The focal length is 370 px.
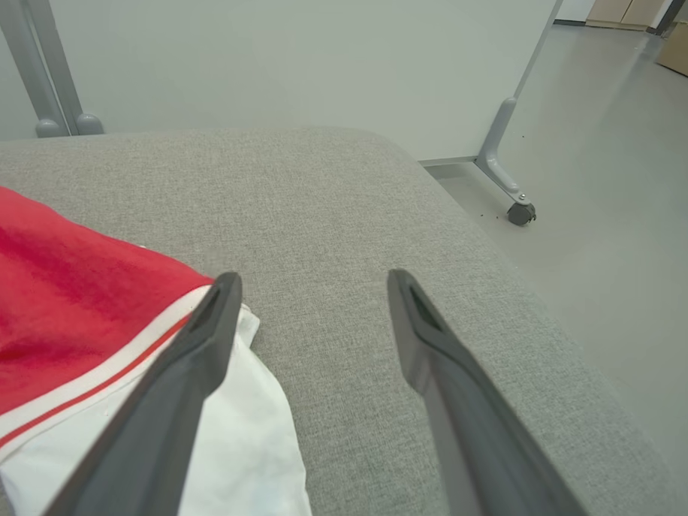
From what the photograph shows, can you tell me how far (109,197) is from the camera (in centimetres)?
26.6

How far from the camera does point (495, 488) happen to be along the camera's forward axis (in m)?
0.06

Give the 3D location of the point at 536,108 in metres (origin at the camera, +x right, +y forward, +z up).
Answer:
(0.870, 1.759, 0.679)

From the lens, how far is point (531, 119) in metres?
1.67

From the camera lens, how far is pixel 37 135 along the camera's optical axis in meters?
0.55

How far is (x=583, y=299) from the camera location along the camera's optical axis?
938 mm

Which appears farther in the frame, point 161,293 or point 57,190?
point 57,190

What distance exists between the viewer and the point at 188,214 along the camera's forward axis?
0.888 feet

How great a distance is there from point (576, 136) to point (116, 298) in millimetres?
1842

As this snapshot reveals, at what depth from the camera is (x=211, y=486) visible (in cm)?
15.3

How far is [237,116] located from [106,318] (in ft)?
1.94

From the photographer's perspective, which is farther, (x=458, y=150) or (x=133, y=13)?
(x=458, y=150)

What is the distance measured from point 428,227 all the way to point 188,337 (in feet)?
0.89

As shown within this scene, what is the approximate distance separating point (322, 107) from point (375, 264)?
0.58 metres

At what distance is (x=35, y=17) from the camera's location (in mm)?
458

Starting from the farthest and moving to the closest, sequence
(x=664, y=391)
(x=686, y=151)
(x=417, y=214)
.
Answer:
(x=686, y=151), (x=664, y=391), (x=417, y=214)

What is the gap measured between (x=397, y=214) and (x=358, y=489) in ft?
0.71

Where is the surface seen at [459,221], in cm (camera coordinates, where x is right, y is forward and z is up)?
(10.3, 34.6, 3.2)

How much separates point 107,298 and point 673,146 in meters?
2.19

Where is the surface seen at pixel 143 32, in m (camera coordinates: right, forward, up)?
(-0.311, 0.530, 0.352)

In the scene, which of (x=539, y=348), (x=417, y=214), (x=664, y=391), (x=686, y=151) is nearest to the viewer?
(x=539, y=348)

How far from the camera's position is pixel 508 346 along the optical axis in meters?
0.26

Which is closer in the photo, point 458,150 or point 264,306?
point 264,306
